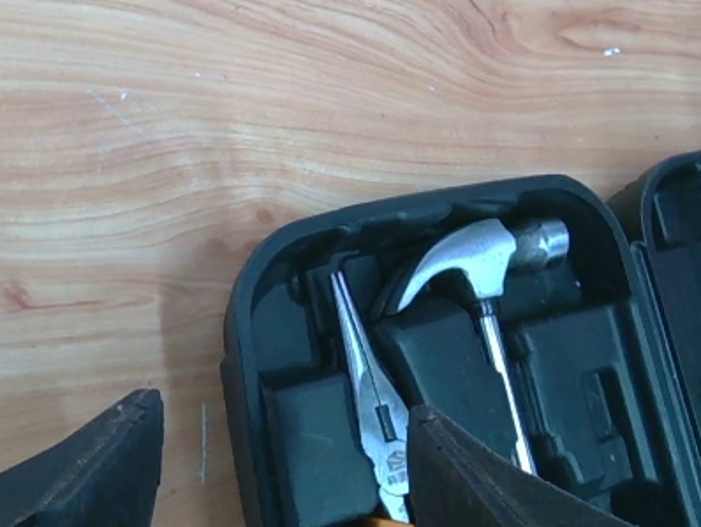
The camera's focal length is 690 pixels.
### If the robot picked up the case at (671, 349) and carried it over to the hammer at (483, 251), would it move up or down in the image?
up

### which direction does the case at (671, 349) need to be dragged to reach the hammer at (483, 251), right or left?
left

